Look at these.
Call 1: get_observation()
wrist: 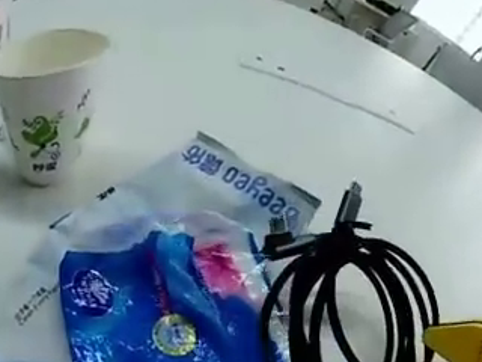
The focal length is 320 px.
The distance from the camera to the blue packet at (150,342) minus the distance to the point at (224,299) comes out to -3 centimeters.
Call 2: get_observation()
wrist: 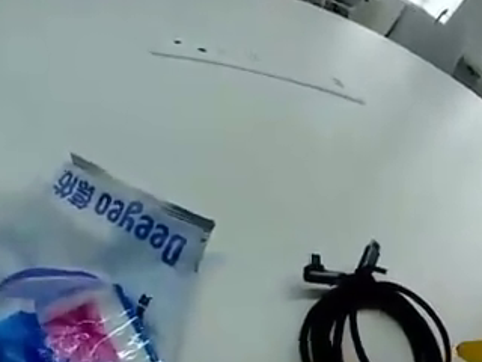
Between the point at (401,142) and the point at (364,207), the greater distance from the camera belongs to the point at (401,142).
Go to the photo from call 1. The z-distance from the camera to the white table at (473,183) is 42 centimeters.
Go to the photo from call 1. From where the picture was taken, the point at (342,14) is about 301 centimeters away.
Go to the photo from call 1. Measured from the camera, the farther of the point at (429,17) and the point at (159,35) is the point at (429,17).
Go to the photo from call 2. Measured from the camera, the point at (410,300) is 20 centimeters away.
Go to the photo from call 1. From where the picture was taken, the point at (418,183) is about 33 centimeters away.
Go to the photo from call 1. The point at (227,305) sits 15 centimeters from the camera.
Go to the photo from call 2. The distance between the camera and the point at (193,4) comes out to 50 centimeters.
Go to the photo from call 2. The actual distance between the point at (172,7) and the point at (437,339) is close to 56 centimeters.
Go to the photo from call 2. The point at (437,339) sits 18 centimeters from the camera.
